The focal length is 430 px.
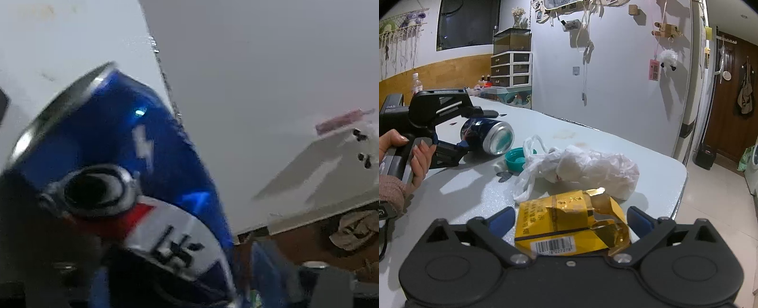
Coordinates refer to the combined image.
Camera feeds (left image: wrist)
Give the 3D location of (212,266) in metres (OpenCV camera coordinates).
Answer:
(0.007, 0.035, 0.129)

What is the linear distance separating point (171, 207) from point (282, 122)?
2.577ft

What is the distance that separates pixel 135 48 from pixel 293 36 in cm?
59.7

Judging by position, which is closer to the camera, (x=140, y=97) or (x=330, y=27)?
(x=140, y=97)

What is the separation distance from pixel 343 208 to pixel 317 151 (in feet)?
0.48

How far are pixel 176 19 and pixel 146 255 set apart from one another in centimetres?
85.5

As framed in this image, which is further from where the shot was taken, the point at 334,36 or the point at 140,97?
the point at 334,36

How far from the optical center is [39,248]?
151mm

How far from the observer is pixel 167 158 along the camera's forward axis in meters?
0.13

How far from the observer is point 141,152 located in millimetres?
123

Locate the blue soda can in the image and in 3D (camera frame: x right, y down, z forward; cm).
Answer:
(129, 210), at (-1.7, 1.6, 11.8)

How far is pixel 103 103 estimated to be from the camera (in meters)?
0.12

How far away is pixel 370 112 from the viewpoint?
0.83 metres

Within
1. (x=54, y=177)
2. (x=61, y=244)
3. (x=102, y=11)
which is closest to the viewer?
(x=54, y=177)

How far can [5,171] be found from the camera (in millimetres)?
151

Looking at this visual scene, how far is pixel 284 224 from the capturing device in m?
0.93

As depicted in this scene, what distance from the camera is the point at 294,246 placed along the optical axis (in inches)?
116.93

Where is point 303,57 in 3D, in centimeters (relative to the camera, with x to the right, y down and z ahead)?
(23.6, -20.1, 85.5)
